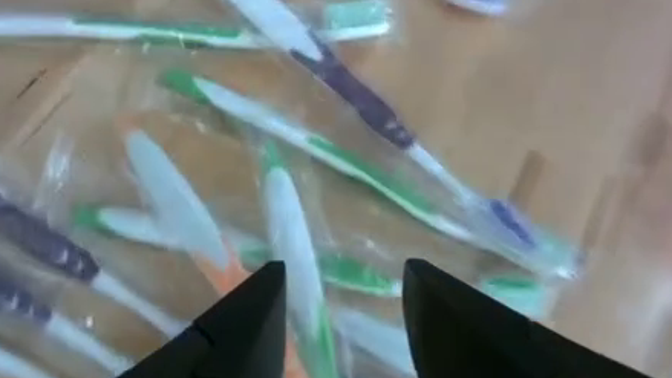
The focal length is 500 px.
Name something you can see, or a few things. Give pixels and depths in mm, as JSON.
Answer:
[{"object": "loose toothbrushes", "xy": [280, 236], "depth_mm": 184}]

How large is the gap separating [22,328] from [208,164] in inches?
3.27

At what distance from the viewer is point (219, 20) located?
201 mm

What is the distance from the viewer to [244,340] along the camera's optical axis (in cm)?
6.9

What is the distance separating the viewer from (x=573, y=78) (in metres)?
0.26

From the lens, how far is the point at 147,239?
0.565 ft

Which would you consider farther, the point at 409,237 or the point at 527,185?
the point at 527,185

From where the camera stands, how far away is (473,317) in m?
0.08

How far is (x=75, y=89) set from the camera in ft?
0.58

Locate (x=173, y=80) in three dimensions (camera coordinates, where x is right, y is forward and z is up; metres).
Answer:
(-0.062, 0.190, 0.042)

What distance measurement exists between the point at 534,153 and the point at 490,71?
4.4 cm

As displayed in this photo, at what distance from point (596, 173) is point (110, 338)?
0.743ft

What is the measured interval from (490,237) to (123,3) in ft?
0.57

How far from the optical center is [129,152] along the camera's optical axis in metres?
0.18

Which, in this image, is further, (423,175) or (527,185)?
(527,185)

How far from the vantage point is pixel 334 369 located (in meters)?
0.18

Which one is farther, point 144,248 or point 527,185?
point 527,185

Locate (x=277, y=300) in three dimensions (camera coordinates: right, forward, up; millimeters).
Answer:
(-10, 86, -19)
